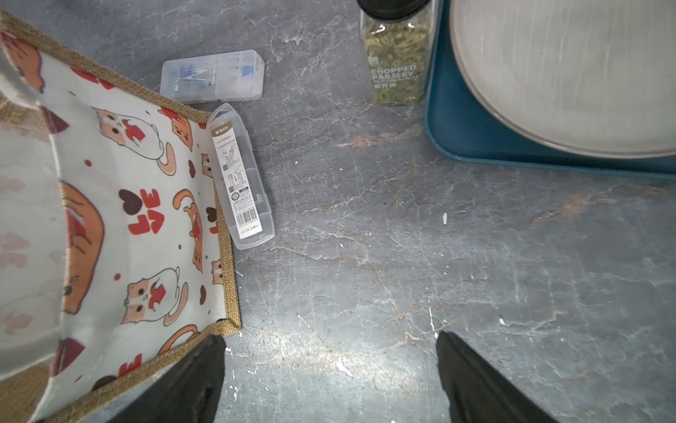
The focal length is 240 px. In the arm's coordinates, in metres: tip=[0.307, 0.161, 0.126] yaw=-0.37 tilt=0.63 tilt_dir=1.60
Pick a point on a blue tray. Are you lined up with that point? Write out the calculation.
Blue tray: at (465, 133)
Where the gripper would land if lowered vertically: (369, 288)
Gap right in the image ≈ 0.079 m
Gap up in the image ≈ 0.120 m
Image right, in the arm's axes = (cos(yaw), sin(yaw)) = (cos(-0.37), sin(-0.37)) = (0.932, -0.362)
Image up, in the arm's axes = (-sin(yaw), cos(yaw)) = (0.362, 0.932)
Move = gap right * image right + gap up * image up = 0.079 * (0.932, -0.362) + 0.120 * (0.362, 0.932) = (0.117, 0.083) m
Goal = tip + move = (0.307, 0.161) + (0.117, 0.083) = (0.424, 0.244) m
Distance to move = sqrt(0.117^2 + 0.083^2) = 0.143 m
Lined up (within 0.02 m)? 0.143 >= 0.02, so no
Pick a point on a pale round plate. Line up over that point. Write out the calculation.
Pale round plate: at (569, 66)
Where the gripper would land if lowered vertically: (369, 288)
Gap right in the image ≈ 0.144 m
Gap up in the image ≈ 0.154 m
Image right, in the arm's axes = (cos(yaw), sin(yaw)) = (cos(-0.37), sin(-0.37)) = (0.932, -0.362)
Image up, in the arm's axes = (-sin(yaw), cos(yaw)) = (0.362, 0.932)
Move = gap right * image right + gap up * image up = 0.144 * (0.932, -0.362) + 0.154 * (0.362, 0.932) = (0.190, 0.091) m
Goal = tip + move = (0.307, 0.161) + (0.190, 0.091) = (0.497, 0.252) m
Distance to move = sqrt(0.190^2 + 0.091^2) = 0.211 m
Lined up to begin with (within 0.02 m)? 0.211 >= 0.02, so no
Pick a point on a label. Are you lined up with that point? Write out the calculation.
Label: at (233, 171)
Where the gripper would land if lowered vertically: (369, 288)
Gap right in the image ≈ -0.132 m
Gap up in the image ≈ 0.101 m
Image right, in the arm's axes = (cos(yaw), sin(yaw)) = (cos(-0.37), sin(-0.37)) = (0.932, -0.362)
Image up, in the arm's axes = (-sin(yaw), cos(yaw)) = (0.362, 0.932)
Move = gap right * image right + gap up * image up = -0.132 * (0.932, -0.362) + 0.101 * (0.362, 0.932) = (-0.086, 0.142) m
Goal = tip + move = (0.307, 0.161) + (-0.086, 0.142) = (0.221, 0.303) m
Distance to move = sqrt((-0.086)^2 + 0.142^2) = 0.166 m
Lined up (within 0.02 m)? 0.166 >= 0.02, so no
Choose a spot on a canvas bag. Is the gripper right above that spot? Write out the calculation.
Canvas bag: at (118, 288)
Where the gripper would land if lowered vertically: (369, 288)
Gap right in the image ≈ -0.124 m
Gap up in the image ≈ 0.013 m
Image right, in the arm's axes = (cos(yaw), sin(yaw)) = (cos(-0.37), sin(-0.37)) = (0.932, -0.362)
Image up, in the arm's axes = (-sin(yaw), cos(yaw)) = (0.362, 0.932)
Move = gap right * image right + gap up * image up = -0.124 * (0.932, -0.362) + 0.013 * (0.362, 0.932) = (-0.111, 0.057) m
Goal = tip + move = (0.307, 0.161) + (-0.111, 0.057) = (0.196, 0.218) m
Distance to move = sqrt((-0.111)^2 + 0.057^2) = 0.125 m
Lined up (within 0.02 m)? 0.125 >= 0.02, so no
